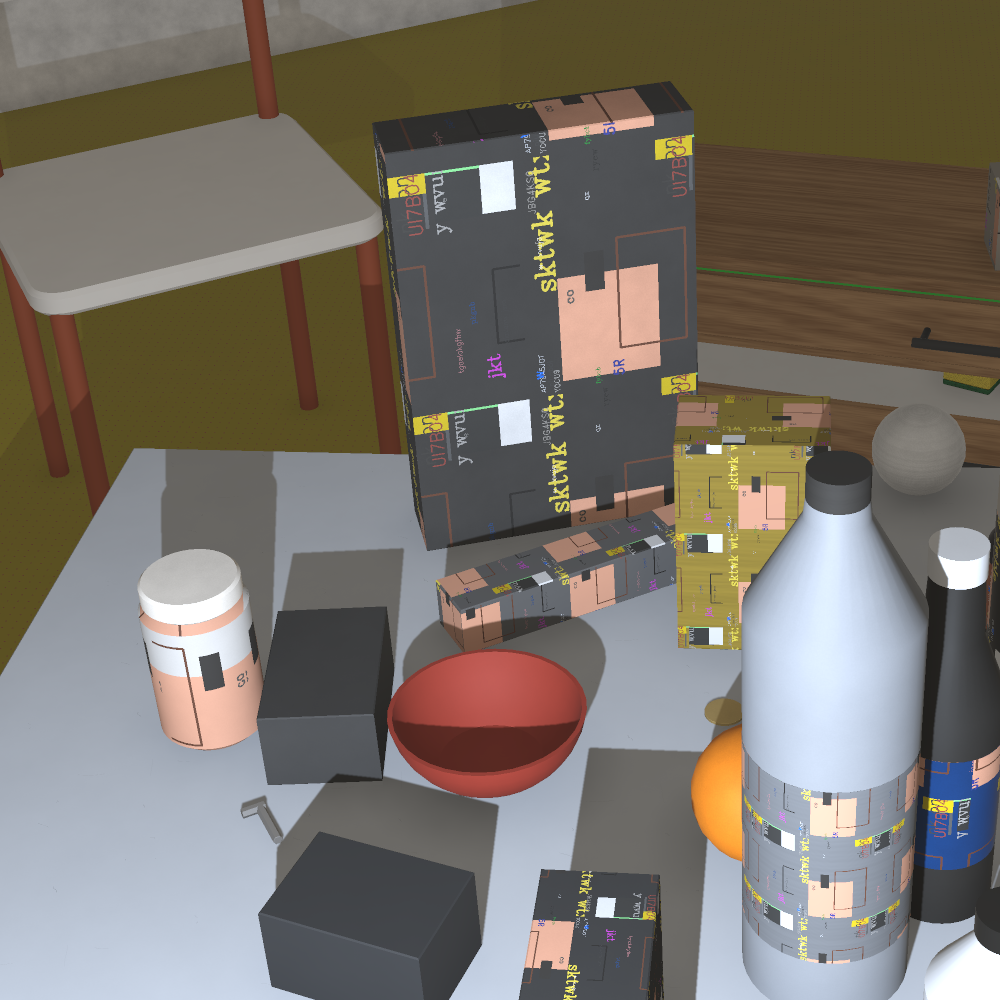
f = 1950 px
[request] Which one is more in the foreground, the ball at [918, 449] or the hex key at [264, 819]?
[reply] hex key
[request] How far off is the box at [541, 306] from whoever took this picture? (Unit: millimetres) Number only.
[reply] 1320
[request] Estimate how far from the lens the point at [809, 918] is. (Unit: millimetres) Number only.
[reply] 982
